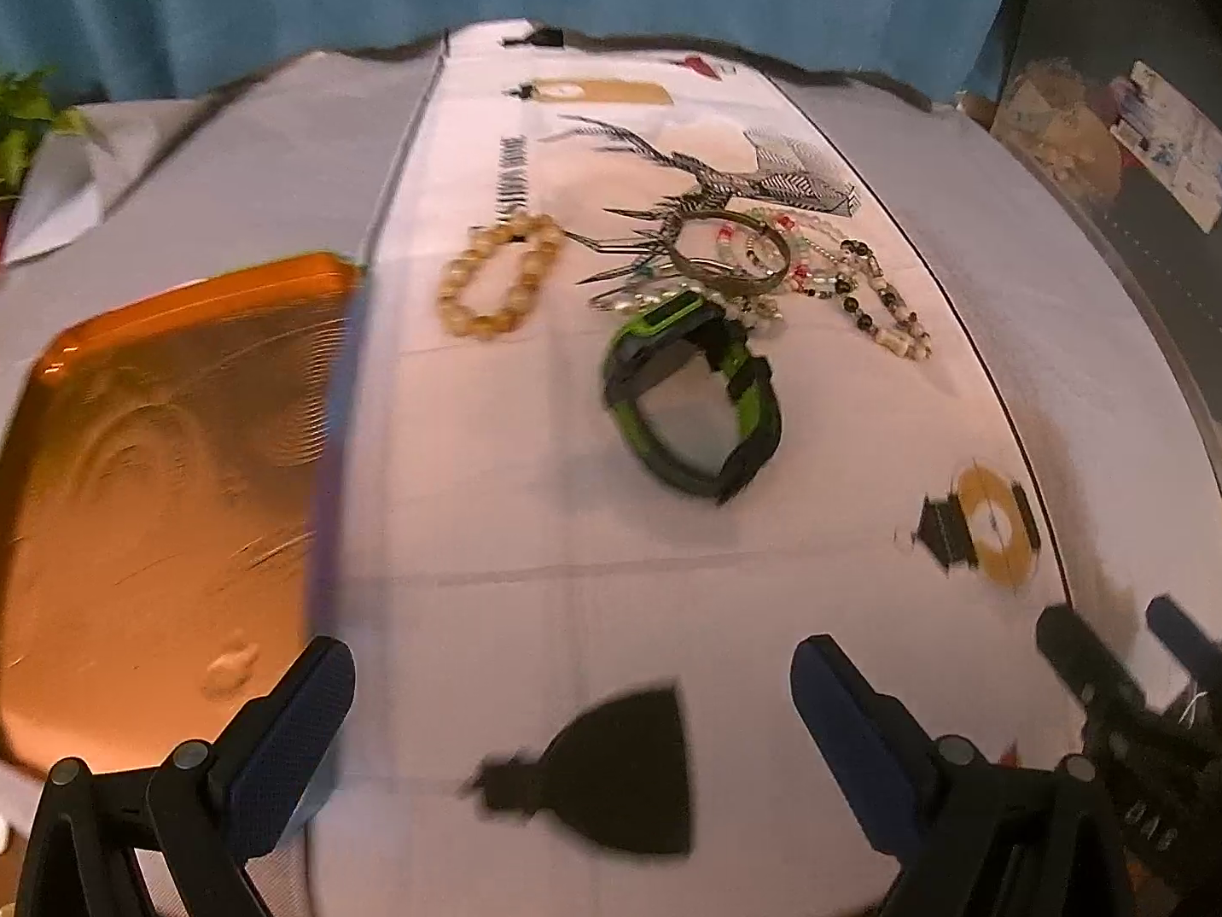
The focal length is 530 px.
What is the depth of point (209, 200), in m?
0.281
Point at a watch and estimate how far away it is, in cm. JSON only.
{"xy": [663, 337], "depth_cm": 16.7}
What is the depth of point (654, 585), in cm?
16.6
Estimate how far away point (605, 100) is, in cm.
32.6
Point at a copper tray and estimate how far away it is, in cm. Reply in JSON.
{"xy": [137, 587], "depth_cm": 15.8}
